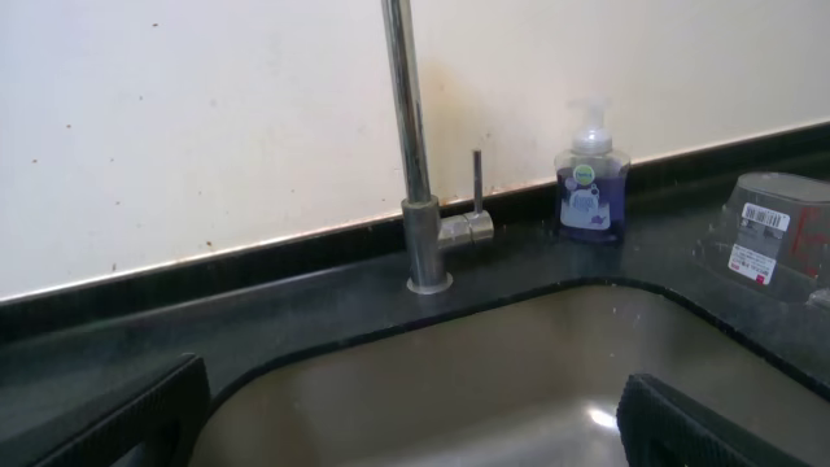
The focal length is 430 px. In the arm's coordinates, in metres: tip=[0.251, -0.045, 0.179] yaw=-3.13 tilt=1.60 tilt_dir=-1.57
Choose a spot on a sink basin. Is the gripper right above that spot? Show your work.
Sink basin: pixel (520, 376)
Going straight down, the gripper lands: below the image
Gap right in the image ≈ 0.061 m
Gap up in the image ≈ 0.262 m
Image right, in the arm's axes = (cos(yaw), sin(yaw)) = (cos(-3.13), sin(-3.13)) = (-1.000, -0.012)
Image up, in the arm's axes = (-sin(yaw), cos(yaw)) = (0.012, -1.000)
Move = gap right × image right + gap up × image up = 0.061 × (-1.000, -0.012) + 0.262 × (0.012, -1.000) = (-0.058, -0.263) m
Target = tip + move = (0.251, -0.045) + (-0.058, -0.263) = (0.193, -0.308) m
Distance to move = √((-0.058)² + (-0.263)²) = 0.269 m
Lined up (within 0.02 m)? 0.269 ≥ 0.02, so no
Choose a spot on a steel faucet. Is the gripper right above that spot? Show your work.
Steel faucet: pixel (409, 143)
Going straight down, the gripper lands: below the image
Gap right in the image ≈ -0.013 m
Gap up in the image ≈ 0.323 m
Image right, in the arm's axes = (cos(yaw), sin(yaw)) = (cos(-3.13), sin(-3.13)) = (-1.000, -0.012)
Image up, in the arm's axes = (-sin(yaw), cos(yaw)) = (0.012, -1.000)
Move = gap right × image right + gap up × image up = -0.013 × (-1.000, -0.012) + 0.323 × (0.012, -1.000) = (0.017, -0.323) m
Target = tip + move = (0.251, -0.045) + (0.017, -0.323) = (0.268, -0.368) m
Distance to move = √(0.017² + (-0.323)²) = 0.323 m
Lined up (within 0.02 m)? 0.323 ≥ 0.02, so no
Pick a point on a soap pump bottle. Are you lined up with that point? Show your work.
Soap pump bottle: pixel (590, 182)
Going straight down, the gripper lands: below the image
Gap right in the image ≈ 0.177 m
Gap up in the image ≈ 0.389 m
Image right, in the arm's axes = (cos(yaw), sin(yaw)) = (cos(-3.13), sin(-3.13)) = (-1.000, -0.012)
Image up, in the arm's axes = (-sin(yaw), cos(yaw)) = (0.012, -1.000)
Move = gap right × image right + gap up × image up = 0.177 × (-1.000, -0.012) + 0.389 × (0.012, -1.000) = (-0.172, -0.391) m
Target = tip + move = (0.251, -0.045) + (-0.172, -0.391) = (0.079, -0.436) m
Distance to move = √((-0.172)² + (-0.391)²) = 0.427 m
Lined up (within 0.02 m)? 0.427 ≥ 0.02, so no
